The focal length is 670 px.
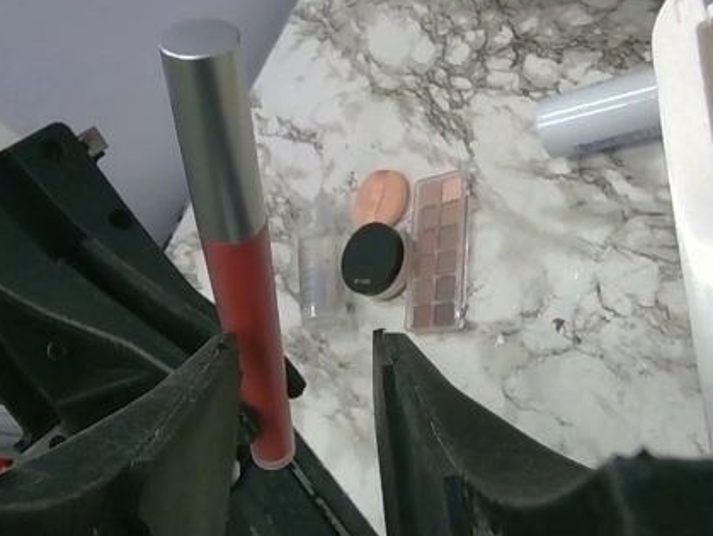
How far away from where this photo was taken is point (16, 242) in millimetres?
193

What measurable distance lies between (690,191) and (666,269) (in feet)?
0.810

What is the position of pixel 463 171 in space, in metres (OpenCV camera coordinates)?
(0.087, -0.079, 0.548)

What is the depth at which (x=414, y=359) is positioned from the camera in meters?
0.120

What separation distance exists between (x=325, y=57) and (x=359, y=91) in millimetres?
85

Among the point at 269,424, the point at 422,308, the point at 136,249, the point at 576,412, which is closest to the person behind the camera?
the point at 269,424

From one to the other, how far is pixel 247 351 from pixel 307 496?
0.450m

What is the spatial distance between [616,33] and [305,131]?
13.18 inches

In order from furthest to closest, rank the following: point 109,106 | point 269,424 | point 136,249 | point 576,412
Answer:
point 109,106 → point 576,412 → point 136,249 → point 269,424

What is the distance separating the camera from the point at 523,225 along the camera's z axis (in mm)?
497

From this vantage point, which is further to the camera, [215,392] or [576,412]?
[576,412]

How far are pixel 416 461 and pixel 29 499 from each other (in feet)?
0.142

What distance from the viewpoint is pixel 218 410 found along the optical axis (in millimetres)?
120

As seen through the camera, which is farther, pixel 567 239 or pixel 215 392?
pixel 567 239

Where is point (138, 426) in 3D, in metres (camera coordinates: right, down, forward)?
(-0.030, 0.022, 0.090)

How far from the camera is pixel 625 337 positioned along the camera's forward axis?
42.3cm

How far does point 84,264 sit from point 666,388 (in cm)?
34.0

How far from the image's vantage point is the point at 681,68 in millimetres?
203

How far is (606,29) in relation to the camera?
49.3 centimetres

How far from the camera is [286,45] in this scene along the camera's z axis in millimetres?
789

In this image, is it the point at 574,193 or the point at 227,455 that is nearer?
the point at 227,455

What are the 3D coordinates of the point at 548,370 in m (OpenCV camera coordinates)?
(0.129, 0.068, 0.452)

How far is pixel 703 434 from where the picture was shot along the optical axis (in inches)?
14.89
